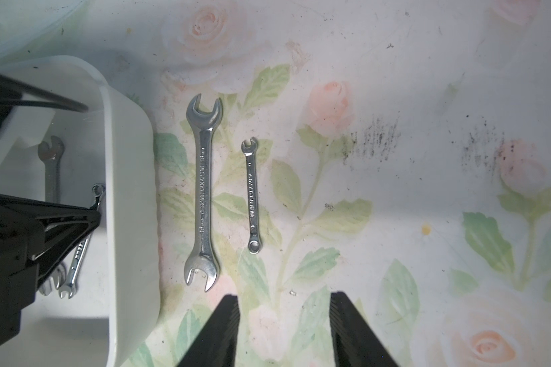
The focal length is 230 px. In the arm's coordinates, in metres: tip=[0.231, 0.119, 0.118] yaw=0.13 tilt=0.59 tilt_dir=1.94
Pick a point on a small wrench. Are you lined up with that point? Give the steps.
Small wrench: at (249, 150)
Where the gripper would land: (297, 245)
Gap right in the picture ≈ -0.045 m
Gap up in the picture ≈ 0.081 m
Picture right, in the arm's axes = (cos(yaw), sin(yaw)) = (cos(0.13), sin(0.13)) = (0.992, 0.130)
Picture up, in the arm's axes = (-sin(yaw), cos(yaw)) = (-0.130, 0.992)
Move = gap right × picture right + gap up × picture up = -0.045 × (0.992, 0.130) + 0.081 × (-0.130, 0.992) = (-0.055, 0.075) m
Target = tip + move = (0.231, 0.119) + (-0.055, 0.075) = (0.176, 0.194) m
Length of the move = √((-0.055)² + 0.075²) = 0.093 m
Lined up (within 0.02 m)? 0.093 ≥ 0.02, so no
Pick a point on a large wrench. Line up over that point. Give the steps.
Large wrench: at (202, 260)
Where the gripper would land: (297, 245)
Gap right in the picture ≈ -0.088 m
Gap up in the picture ≈ -0.015 m
Picture right, in the arm's axes = (cos(yaw), sin(yaw)) = (cos(0.13), sin(0.13)) = (0.992, 0.130)
Picture up, in the arm's axes = (-sin(yaw), cos(yaw)) = (-0.130, 0.992)
Move = gap right × picture right + gap up × picture up = -0.088 × (0.992, 0.130) + (-0.015) × (-0.130, 0.992) = (-0.085, -0.026) m
Target = tip + move = (0.231, 0.119) + (-0.085, -0.026) = (0.146, 0.093) m
Length of the move = √((-0.085)² + (-0.026)²) = 0.089 m
Lined up already (within 0.02 m)? 0.089 ≥ 0.02, so no
